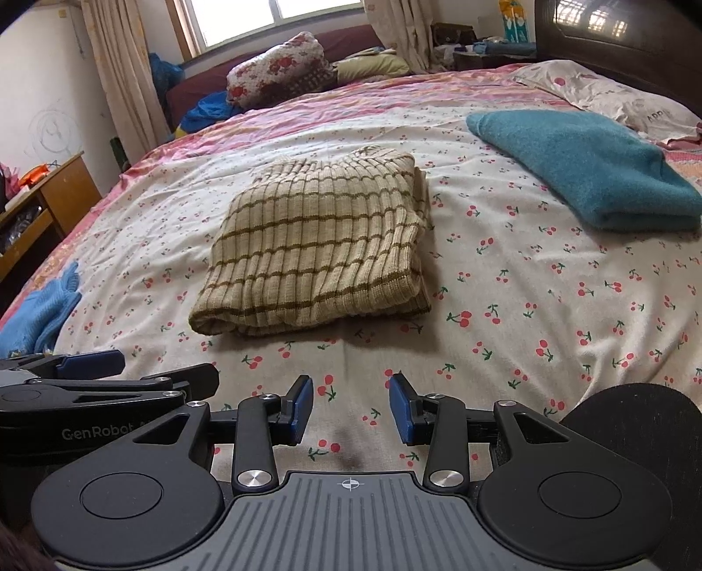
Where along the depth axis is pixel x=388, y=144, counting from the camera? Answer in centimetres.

49.2 centimetres

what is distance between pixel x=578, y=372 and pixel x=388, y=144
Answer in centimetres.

44.8 centimetres

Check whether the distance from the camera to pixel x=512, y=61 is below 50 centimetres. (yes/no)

No

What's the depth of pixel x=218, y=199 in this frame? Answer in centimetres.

48.5 centimetres

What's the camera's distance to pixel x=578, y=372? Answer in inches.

7.1 inches

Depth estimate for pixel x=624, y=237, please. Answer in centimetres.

24.4 centimetres

